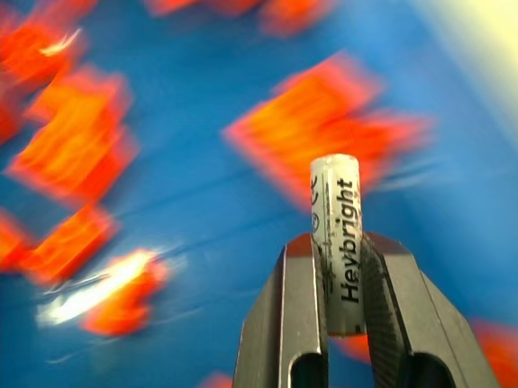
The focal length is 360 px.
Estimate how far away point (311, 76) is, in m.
0.168
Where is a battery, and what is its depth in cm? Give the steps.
Position in the image: (335, 177)
Opposite edges: (335, 154), (340, 335)
Span in the image = √((340 − 335)² + (335 − 154)²) = 181 px
Actual span ≈ 4.9 cm
Depth = focal length × actual span / span in the image = 360 × 4.9 / 181 = 9.7 cm
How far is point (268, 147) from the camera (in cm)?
15.7
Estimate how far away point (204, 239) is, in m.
0.152
